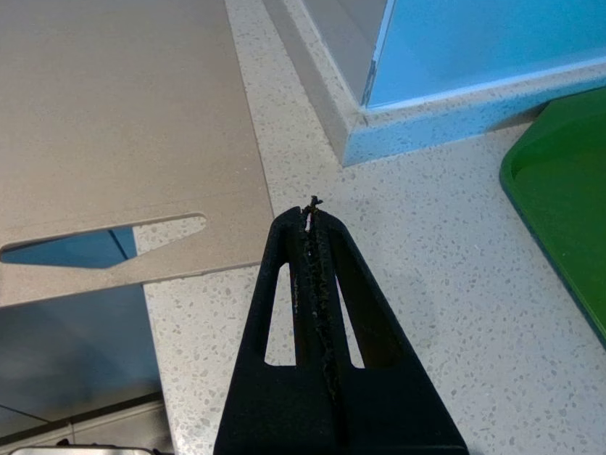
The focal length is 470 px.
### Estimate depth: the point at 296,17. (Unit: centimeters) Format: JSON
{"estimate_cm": 40.9}

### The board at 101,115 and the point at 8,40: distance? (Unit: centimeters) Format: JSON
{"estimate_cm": 14.1}

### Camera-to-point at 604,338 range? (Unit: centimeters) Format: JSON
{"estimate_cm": 33.7}

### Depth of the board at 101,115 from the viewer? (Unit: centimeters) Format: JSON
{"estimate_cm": 39.9}

